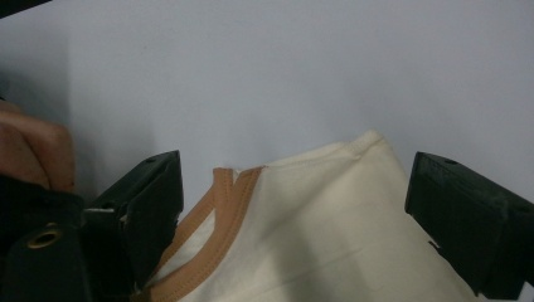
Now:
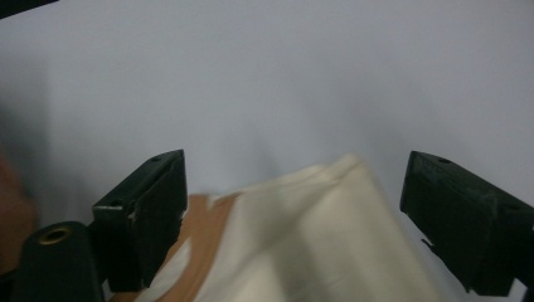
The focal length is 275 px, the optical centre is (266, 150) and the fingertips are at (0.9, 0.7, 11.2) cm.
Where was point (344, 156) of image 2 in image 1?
[366, 133]
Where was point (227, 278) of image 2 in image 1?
[251, 244]
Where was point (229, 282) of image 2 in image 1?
[254, 248]
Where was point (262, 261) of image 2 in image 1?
[284, 231]
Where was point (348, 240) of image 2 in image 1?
[369, 212]
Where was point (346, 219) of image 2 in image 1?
[367, 192]
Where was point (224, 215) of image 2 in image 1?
[249, 187]
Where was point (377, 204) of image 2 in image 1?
[397, 178]
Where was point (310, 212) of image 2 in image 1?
[332, 185]
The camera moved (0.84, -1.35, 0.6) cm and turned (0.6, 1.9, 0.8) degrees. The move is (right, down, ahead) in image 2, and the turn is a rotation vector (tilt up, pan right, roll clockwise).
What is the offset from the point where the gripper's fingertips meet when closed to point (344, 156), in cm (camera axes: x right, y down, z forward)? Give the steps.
Same point in image 1: (366, 133)
Lens distortion: small
Without the rotation = (366, 133) rotated by (-0.6, -1.9, -0.8) degrees = (356, 135)
Shift in y = 135 - 156 = -21 px
Pixels from centre = 135 - 150 = -15 px
Depth = (focal length * move down - pixels from centre * move ahead) / shift = (275 * (-1.35) - (-15) * 0.6) / (-21) = (-371.25 - (-9)) / (-21) = -362.25 / (-21) = 17.2 cm
Right of the camera = (x - centre x) * depth / focal length = (344 - 266) * 17.2 / 275 = 4.9 cm
Down from the camera = (y - centre y) * depth / focal length = (156 - 150) * 17.2 / 275 = 0.4 cm
From the fingertips = (right, down, depth) - fingertips = (4.9, 0.4, 17.2) - (0.9, 0.7, 11.2) = (4.0, -0.3, 6.0) cm
Would the fingertips close on that exact spot? no
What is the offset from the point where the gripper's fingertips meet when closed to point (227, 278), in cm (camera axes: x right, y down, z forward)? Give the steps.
Same point in image 1: (251, 244)
Lens distortion: small
Without the rotation = (251, 244) rotated by (-0.6, -1.9, -0.8) degrees = (243, 248)
Shift in y = 248 - 278 = -30 px
Pixels from centre = 248 - 150 = 98 px
Depth = (focal length * move down - pixels from centre * move ahead) / shift = (275 * (-1.35) - 98 * 0.6) / (-30) = (-371.25 - 58.8) / (-30) = -430.05 / (-30) = 14.3 cm
Right of the camera = (x - centre x) * depth / focal length = (227 - 266) * 14.3 / 275 = -2.0 cm
Down from the camera = (y - centre y) * depth / focal length = (278 - 150) * 14.3 / 275 = 6.7 cm
From the fingertips = (right, down, depth) - fingertips = (-2.0, 6.7, 14.3) - (0.9, 0.7, 11.2) = (-2.9, 6.0, 3.1) cm
Would the fingertips close on that exact spot? no
